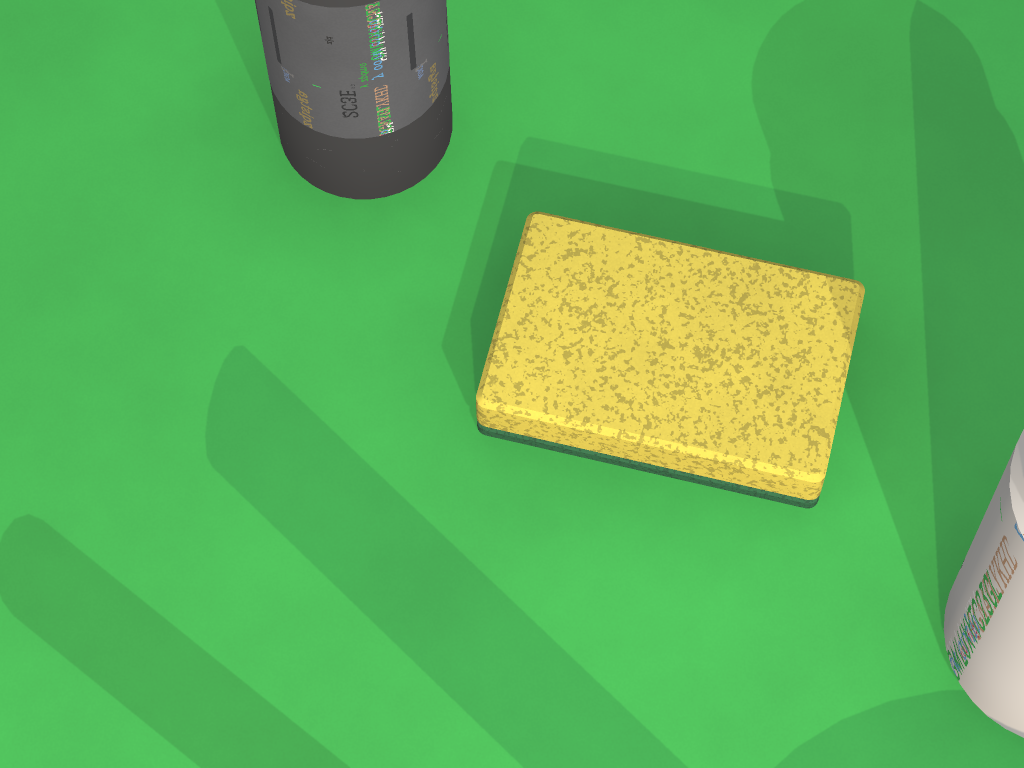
how about the sponge located at 670,359, is it farther than 1000 millimeters from the camera
Yes or no? no
Now find how far the spot at pixel 357,413 is from the sponge located at 670,359. 104 millimeters
Find the distance between the spot at pixel 205,48 and the camera. 848 millimeters
What is the distance between the camera and the spot at pixel 861,311? 802 millimeters
the depth at the spot at pixel 915,430? 783 millimeters
Tell me the distance from the viewpoint to the spot at pixel 810,761. 737 millimeters
Checking: how far is the spot at pixel 205,48 from the spot at pixel 317,357? 128 millimeters
